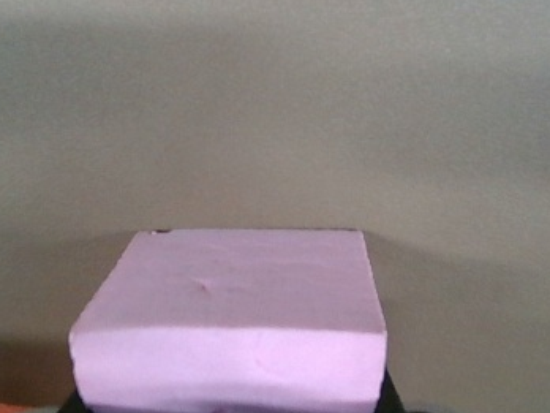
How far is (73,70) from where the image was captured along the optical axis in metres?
0.16

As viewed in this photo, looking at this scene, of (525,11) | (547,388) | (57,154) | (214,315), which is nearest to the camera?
(214,315)

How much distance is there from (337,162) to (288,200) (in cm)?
1.7

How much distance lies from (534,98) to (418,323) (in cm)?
7.3

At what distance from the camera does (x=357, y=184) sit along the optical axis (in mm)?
169

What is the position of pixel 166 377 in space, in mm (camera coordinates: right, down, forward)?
(-20, 31, 117)

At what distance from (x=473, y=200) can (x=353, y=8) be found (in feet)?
0.20

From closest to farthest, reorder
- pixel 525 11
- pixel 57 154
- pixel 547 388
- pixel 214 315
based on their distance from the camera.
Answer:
pixel 214 315, pixel 525 11, pixel 57 154, pixel 547 388

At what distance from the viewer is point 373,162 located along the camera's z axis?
0.547ft

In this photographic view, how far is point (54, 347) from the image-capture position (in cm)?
19.4

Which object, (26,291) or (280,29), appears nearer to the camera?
(280,29)

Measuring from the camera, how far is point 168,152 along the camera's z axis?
0.551ft

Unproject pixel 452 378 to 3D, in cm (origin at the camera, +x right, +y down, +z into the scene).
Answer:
(5.4, 5.2, 19.2)

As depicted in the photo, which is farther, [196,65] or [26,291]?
[26,291]

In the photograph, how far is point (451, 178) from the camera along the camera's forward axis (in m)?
0.17

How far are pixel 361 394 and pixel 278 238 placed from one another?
5.6 centimetres

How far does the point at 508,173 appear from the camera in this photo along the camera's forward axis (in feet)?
0.55

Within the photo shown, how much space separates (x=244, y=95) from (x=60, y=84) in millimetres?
50

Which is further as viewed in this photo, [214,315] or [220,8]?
[220,8]

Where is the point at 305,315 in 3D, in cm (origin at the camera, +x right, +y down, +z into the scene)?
(0.6, 2.1, 12.0)

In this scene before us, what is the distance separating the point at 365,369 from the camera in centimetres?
11.6

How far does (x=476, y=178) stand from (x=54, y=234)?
0.397 ft

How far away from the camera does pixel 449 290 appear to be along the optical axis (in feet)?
0.59
